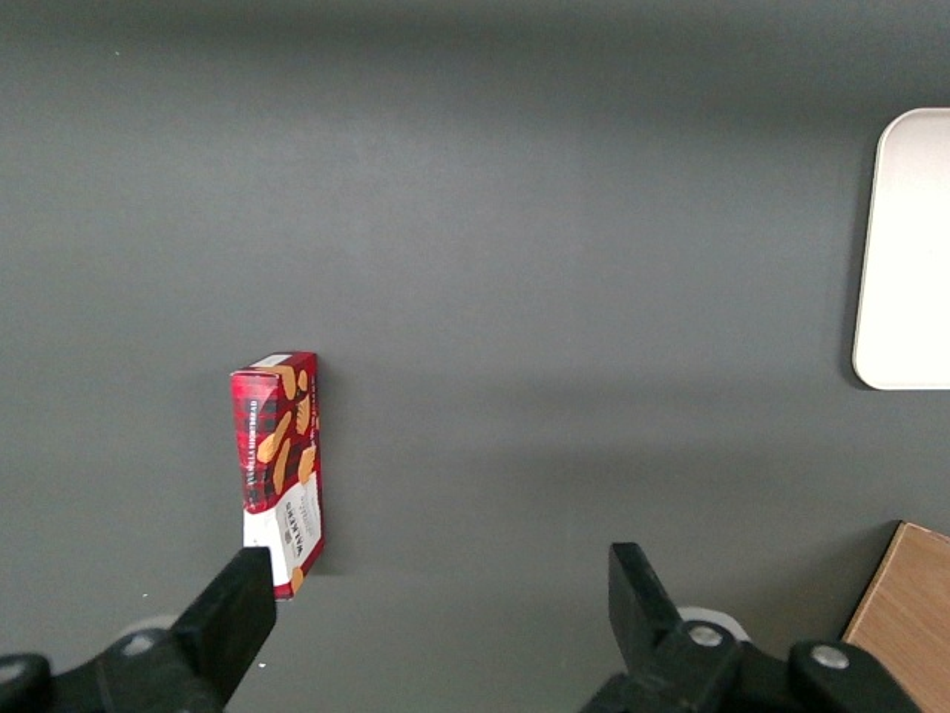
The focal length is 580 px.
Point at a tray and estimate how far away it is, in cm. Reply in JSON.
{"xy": [903, 253], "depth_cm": 53.7}
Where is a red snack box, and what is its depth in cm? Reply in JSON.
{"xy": [281, 468], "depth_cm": 47.9}
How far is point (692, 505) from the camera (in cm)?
57.3
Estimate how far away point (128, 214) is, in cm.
52.1
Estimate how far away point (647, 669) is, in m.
0.089
